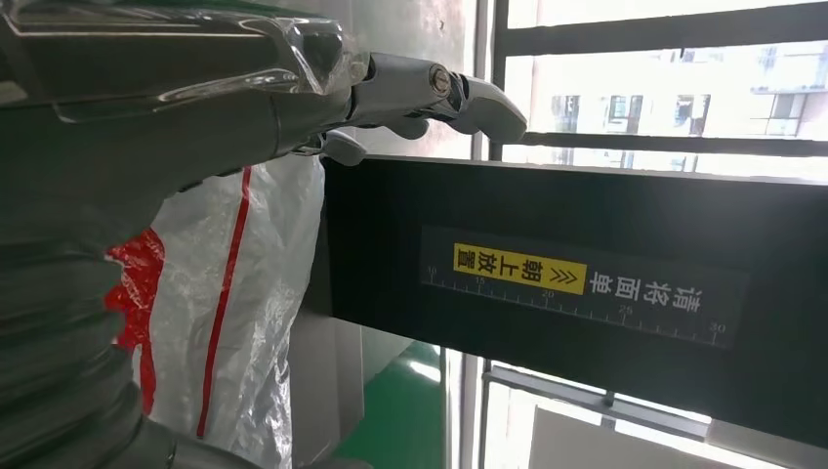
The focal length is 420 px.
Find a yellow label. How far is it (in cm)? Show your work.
Pixel: (553, 274)
Edges: (454, 256), (585, 280)
Size in the image = √((585 − 454)² + (280 − 256)²) = 133 px
Real size ≈ 9.5 cm
Depth = focal length × real size / size in the image = 420 × 9.5 / 133 = 30.0 cm
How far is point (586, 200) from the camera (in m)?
0.27
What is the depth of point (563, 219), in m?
0.28
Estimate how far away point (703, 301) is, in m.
0.25
